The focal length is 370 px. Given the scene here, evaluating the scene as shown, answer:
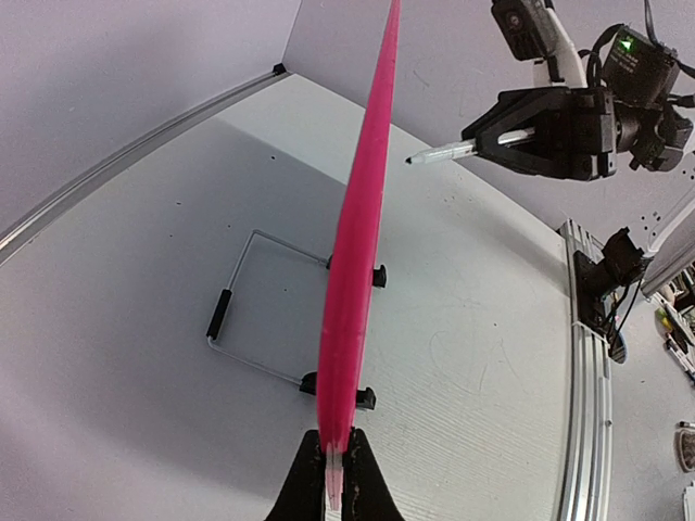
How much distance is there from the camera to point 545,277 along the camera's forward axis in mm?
601

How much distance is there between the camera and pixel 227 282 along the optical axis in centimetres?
38.6

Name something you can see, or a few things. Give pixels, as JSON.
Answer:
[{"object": "wire stand", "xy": [219, 315]}]

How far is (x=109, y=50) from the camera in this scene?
1.130ft

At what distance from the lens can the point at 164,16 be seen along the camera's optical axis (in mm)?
392

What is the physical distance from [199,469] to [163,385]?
0.269 ft

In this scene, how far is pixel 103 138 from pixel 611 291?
2.882ft

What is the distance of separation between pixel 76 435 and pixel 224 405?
0.14m

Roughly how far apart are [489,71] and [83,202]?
0.72m

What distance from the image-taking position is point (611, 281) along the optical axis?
54.9 cm

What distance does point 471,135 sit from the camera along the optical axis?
8.74 inches

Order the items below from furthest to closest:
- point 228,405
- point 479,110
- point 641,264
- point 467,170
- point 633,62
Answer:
point 467,170 → point 479,110 → point 641,264 → point 228,405 → point 633,62

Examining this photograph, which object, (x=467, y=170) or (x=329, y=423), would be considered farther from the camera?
(x=467, y=170)

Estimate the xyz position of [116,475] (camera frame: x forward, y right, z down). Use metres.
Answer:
(0.231, -0.184, 0.184)

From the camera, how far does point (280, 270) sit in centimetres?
42.0

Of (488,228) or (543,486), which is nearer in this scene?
(543,486)

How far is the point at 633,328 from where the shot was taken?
0.61 m

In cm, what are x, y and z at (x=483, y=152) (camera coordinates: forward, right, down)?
(21.8, 9.3, -6.5)
